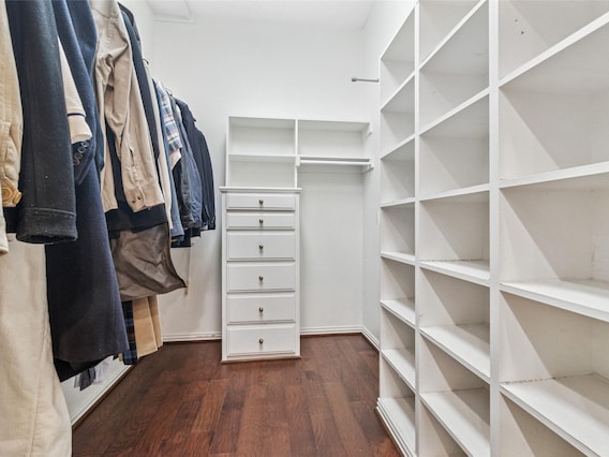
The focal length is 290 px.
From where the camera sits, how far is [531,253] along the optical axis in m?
0.72

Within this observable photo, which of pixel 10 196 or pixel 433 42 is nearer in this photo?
pixel 10 196

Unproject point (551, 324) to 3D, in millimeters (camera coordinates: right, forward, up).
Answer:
(643, 720, -249)

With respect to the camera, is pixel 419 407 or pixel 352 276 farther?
pixel 352 276

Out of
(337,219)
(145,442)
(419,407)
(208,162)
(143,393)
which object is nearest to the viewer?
(419,407)

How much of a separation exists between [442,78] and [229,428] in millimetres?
1831

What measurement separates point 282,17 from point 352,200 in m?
1.66

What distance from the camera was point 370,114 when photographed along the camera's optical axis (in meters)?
2.42

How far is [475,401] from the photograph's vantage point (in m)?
1.05

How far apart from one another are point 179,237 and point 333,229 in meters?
1.58

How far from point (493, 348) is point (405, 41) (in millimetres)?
1366

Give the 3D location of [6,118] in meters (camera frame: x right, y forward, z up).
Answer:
(-0.47, 0.48, 0.17)

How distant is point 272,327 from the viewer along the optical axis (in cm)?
210

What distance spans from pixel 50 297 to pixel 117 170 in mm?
424

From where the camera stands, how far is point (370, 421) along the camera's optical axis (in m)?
1.42

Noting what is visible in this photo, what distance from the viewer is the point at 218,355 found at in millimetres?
2203

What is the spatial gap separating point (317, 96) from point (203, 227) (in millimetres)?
1540

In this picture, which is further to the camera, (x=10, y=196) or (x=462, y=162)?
(x=462, y=162)

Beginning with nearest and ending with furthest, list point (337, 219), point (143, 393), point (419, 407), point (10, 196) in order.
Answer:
point (10, 196)
point (419, 407)
point (143, 393)
point (337, 219)

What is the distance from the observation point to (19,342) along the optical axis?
0.59 meters

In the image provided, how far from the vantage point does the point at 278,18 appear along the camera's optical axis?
2468mm

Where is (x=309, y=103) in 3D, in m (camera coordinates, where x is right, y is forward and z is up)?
(0.05, 2.55, 1.11)

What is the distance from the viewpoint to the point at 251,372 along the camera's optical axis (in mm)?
1932
